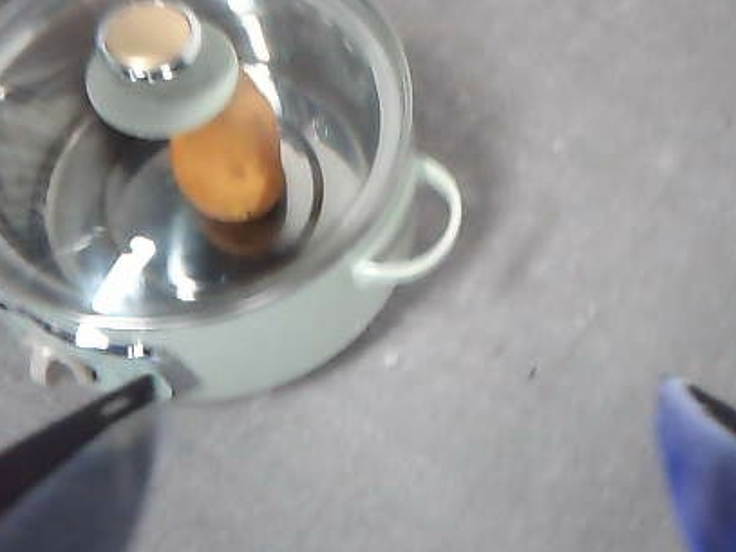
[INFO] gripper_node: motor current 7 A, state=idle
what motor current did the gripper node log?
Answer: The gripper node logged a motor current of 7 A.
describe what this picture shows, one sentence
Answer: A pale green pot with a clear lid sits on a grey surface with an orange-brown item inside, and gripper fingers show at the lower edges.
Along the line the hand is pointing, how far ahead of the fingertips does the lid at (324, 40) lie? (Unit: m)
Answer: 0.37 meters
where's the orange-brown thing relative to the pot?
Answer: It's inside the pot, under the clear lid.
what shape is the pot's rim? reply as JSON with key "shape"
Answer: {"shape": "round"}
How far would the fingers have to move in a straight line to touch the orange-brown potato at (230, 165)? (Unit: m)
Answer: 0.33 meters
